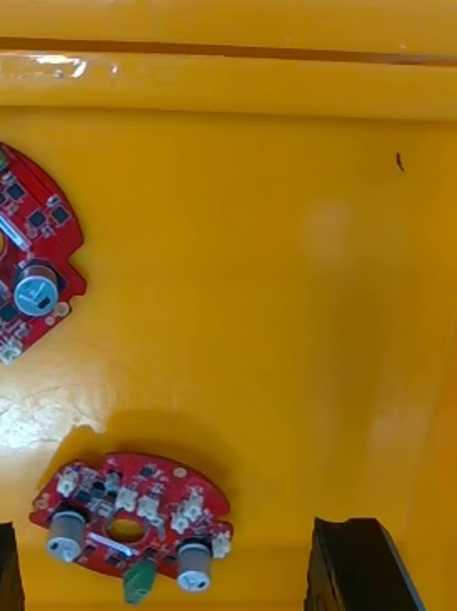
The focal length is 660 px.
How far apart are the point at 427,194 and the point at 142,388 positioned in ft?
0.474

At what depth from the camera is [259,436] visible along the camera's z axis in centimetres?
31.1

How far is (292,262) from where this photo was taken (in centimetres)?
27.2

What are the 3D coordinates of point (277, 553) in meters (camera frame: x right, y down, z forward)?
(0.024, 0.123, 0.347)

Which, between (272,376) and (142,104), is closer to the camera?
(142,104)

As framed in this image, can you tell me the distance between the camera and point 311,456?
320 millimetres

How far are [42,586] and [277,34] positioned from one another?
29.5 cm

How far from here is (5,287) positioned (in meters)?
0.252

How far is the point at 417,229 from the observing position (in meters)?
0.271

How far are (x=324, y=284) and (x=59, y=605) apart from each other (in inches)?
8.62

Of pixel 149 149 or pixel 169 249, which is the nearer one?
pixel 149 149

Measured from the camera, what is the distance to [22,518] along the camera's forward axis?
31.9cm

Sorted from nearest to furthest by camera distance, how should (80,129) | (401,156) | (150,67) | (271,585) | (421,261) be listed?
(150,67), (80,129), (401,156), (421,261), (271,585)

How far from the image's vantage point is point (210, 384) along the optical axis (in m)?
0.295

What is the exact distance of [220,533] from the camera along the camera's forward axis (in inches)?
12.61

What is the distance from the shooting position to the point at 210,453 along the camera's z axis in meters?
0.313

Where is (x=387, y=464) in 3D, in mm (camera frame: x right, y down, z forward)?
(74, 74, 327)

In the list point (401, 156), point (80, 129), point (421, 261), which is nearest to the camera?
point (80, 129)

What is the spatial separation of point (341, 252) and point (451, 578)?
0.153 m

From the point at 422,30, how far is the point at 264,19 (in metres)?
0.043

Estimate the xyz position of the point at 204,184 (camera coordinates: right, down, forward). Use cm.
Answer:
(-1.0, -4.7, 25.2)

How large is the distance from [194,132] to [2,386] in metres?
0.138

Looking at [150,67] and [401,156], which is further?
[401,156]
